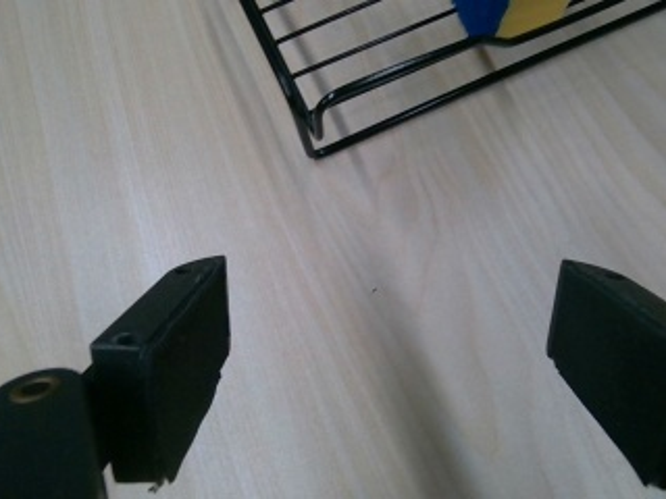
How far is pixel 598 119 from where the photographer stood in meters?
0.191

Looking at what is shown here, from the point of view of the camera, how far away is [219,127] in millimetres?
210

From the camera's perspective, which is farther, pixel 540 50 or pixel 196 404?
pixel 540 50

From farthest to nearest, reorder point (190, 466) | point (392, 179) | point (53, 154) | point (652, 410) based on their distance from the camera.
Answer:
1. point (53, 154)
2. point (392, 179)
3. point (190, 466)
4. point (652, 410)

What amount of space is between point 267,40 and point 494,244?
0.384 ft

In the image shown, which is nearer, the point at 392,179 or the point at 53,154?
the point at 392,179

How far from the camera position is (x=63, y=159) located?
8.45 inches

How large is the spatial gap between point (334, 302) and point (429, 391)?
0.050 meters

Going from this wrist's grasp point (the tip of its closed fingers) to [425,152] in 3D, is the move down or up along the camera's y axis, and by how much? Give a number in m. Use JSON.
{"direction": "up", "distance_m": 0.048}

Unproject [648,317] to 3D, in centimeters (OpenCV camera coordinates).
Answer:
(5.0, 1.1, 7.0)

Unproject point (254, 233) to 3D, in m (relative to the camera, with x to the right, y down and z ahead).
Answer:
(-0.033, -0.007, 0.193)

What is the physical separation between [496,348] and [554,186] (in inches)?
2.84

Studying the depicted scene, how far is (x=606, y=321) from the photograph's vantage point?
7.9 cm

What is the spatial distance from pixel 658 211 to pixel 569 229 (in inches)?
1.44

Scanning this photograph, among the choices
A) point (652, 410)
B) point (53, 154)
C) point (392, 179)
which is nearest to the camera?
point (652, 410)

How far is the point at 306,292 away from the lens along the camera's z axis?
0.601ft

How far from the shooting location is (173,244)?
0.196 m

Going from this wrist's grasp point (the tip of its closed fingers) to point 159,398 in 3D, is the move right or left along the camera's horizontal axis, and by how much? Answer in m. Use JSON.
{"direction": "left", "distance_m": 0.038}

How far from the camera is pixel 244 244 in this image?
19.2cm

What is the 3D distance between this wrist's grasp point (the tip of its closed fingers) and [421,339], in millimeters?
70

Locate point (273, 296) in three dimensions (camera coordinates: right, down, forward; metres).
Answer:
(-0.024, 0.019, 0.184)

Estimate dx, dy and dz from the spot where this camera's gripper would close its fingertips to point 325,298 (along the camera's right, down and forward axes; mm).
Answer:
(-15, 13, 69)

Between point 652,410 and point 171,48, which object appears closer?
point 652,410

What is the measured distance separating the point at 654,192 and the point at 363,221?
0.119 meters

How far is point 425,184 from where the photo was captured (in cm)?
19.1

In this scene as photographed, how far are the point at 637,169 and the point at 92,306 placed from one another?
234 millimetres

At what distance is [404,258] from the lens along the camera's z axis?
183 mm
